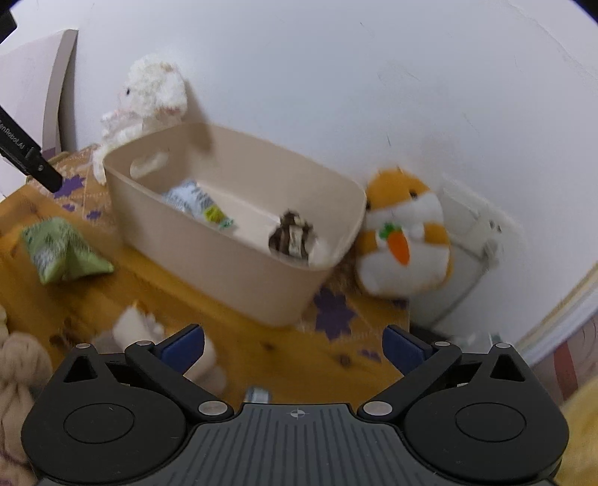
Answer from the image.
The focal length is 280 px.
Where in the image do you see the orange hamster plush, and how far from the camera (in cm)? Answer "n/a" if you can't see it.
(407,239), 31.9 centimeters
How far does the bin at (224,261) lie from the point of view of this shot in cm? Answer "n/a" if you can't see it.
23.6 centimeters
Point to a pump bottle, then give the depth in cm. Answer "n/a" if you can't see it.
n/a
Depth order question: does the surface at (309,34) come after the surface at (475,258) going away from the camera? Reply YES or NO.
NO
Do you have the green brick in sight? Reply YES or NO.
NO
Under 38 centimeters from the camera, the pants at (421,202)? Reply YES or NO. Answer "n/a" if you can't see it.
n/a
